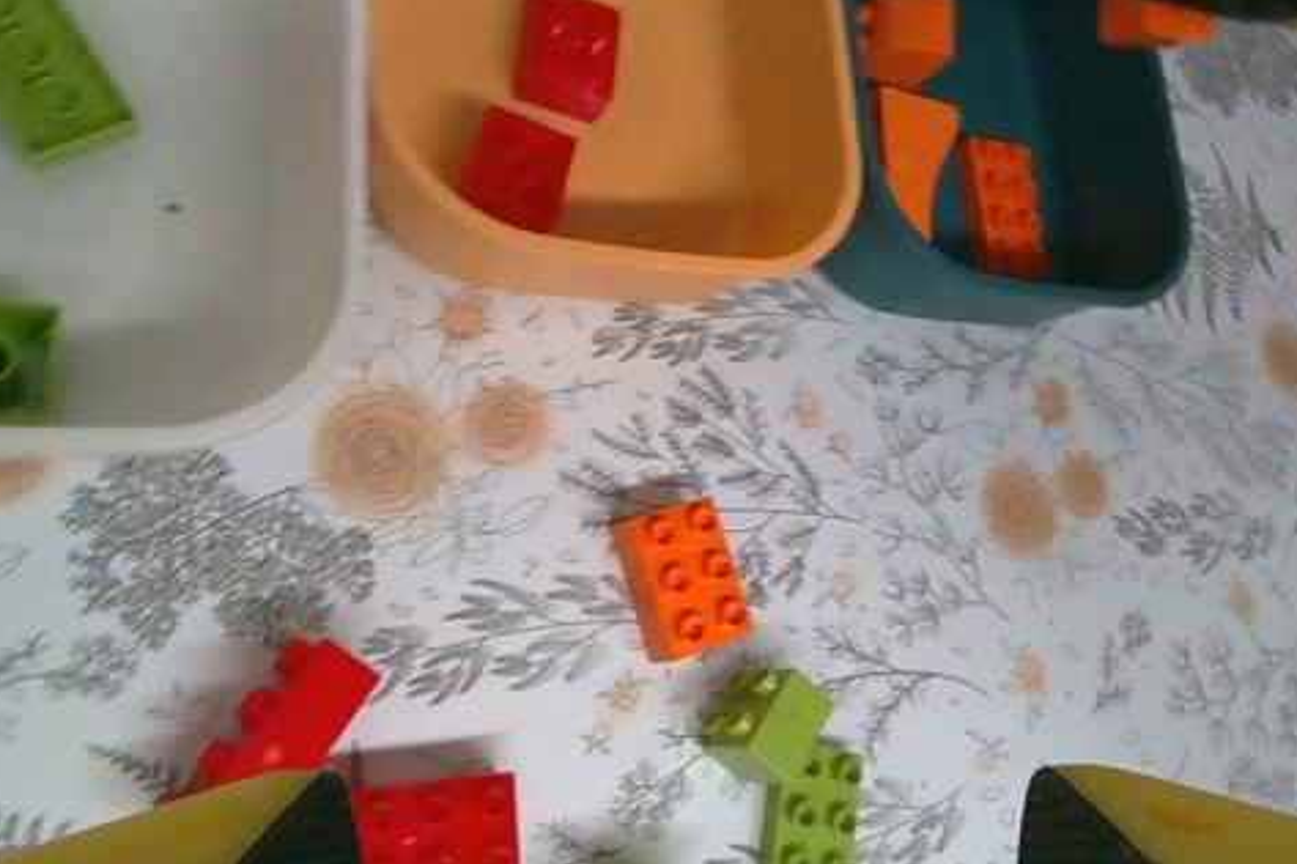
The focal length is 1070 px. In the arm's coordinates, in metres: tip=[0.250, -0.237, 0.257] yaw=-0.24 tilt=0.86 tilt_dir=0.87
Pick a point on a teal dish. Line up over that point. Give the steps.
Teal dish: pixel (1070, 237)
Where the gripper would land: (294, 781)
Gap right in the image: about 0.310 m
Gap up in the image: about 0.225 m
Image right, in the arm's axes = (cos(yaw), sin(yaw)) = (cos(-0.24), sin(-0.24)) = (0.971, -0.238)
Image up, in the arm's axes = (-sin(yaw), cos(yaw)) = (0.238, 0.971)
Move = gap right * image right + gap up * image up = 0.310 * (0.971, -0.238) + 0.225 * (0.238, 0.971) = (0.355, 0.145) m
Target = tip + move = (0.250, -0.237) + (0.355, 0.145) = (0.605, -0.092) m
Length of the move = sqrt(0.355^2 + 0.145^2) = 0.383 m
Lined up already (within 0.02 m)? 0.383 >= 0.02, so no
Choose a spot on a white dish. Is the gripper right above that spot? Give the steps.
White dish: pixel (196, 360)
Where the gripper would land: (294, 781)
Gap right in the image: about -0.038 m
Gap up in the image: about 0.118 m
Image right, in the arm's axes = (cos(yaw), sin(yaw)) = (cos(-0.24), sin(-0.24)) = (0.971, -0.238)
Image up, in the arm's axes = (-sin(yaw), cos(yaw)) = (0.238, 0.971)
Move = gap right * image right + gap up * image up = -0.038 * (0.971, -0.238) + 0.118 * (0.238, 0.971) = (-0.009, 0.124) m
Target = tip + move = (0.250, -0.237) + (-0.009, 0.124) = (0.241, -0.113) m
Length of the move = sqrt((-0.009)^2 + 0.124^2) = 0.124 m
Lined up (within 0.02 m)? 0.124 >= 0.02, so no
